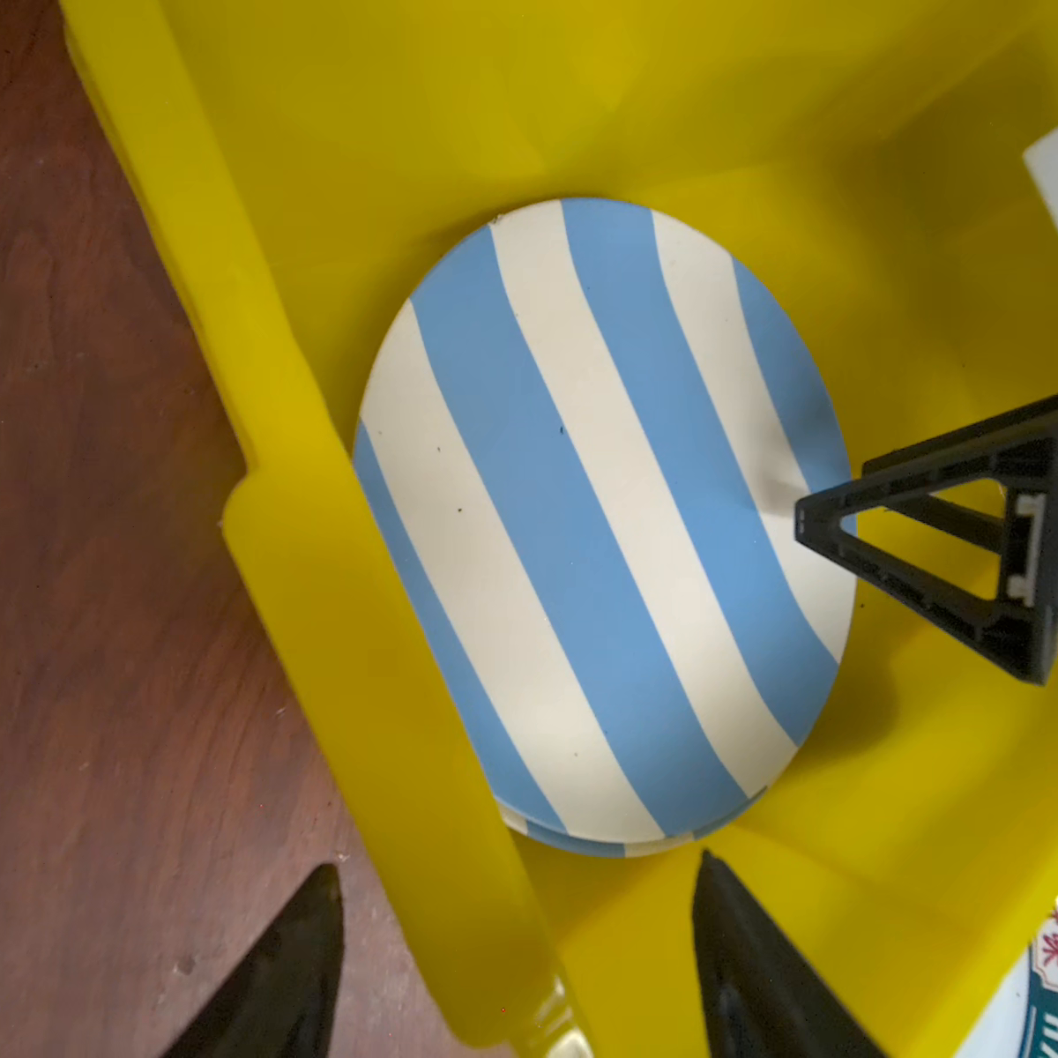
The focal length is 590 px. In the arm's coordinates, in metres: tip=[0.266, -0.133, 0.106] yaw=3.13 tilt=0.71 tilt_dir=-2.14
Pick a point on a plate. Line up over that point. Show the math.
Plate: pixel (597, 523)
Spot straight below the gripper: (518, 891)
Gap right in the image: about 0.064 m
Gap up in the image: about 0.071 m
Image right, in the arm's axes = (cos(yaw), sin(yaw)) = (cos(3.13), sin(3.13)) = (-1.000, 0.012)
Image up, in the arm's axes = (-sin(yaw), cos(yaw)) = (-0.012, -1.000)
Move = gap right * image right + gap up * image up = 0.064 * (-1.000, 0.012) + 0.071 * (-0.012, -1.000) = (-0.065, -0.070) m
New position = tip + move = (0.266, -0.133) + (-0.065, -0.070) = (0.201, -0.203) m
Length of the move = sqrt((-0.065)^2 + (-0.070)^2) = 0.096 m
Lined up before the move (within 0.02 m)? 0.096 >= 0.02, so no
